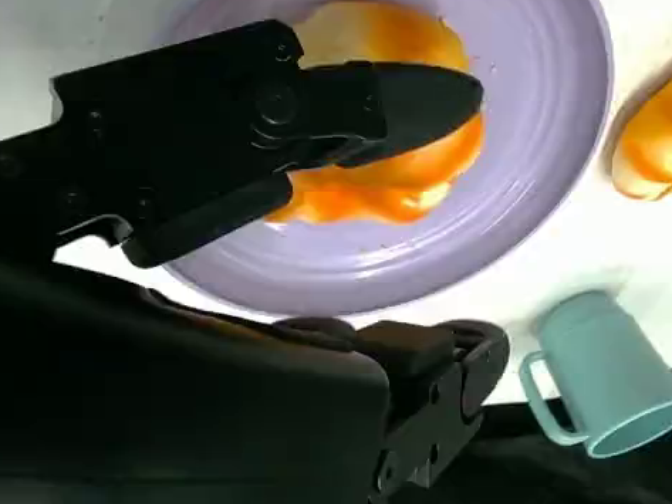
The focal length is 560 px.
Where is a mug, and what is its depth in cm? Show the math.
Position in the image: (622, 396)
Edges: (546, 317), (640, 445)
Span in pixels = √((640 - 546)² + (445 - 317)²) = 159 px
Real span ≈ 10.9 cm
Distance from the camera = focal length × real span / span in pixels = 560 × 10.9 / 159 = 38.4 cm
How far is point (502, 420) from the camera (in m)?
0.89
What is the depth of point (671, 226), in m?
0.37
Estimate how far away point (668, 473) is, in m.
0.87
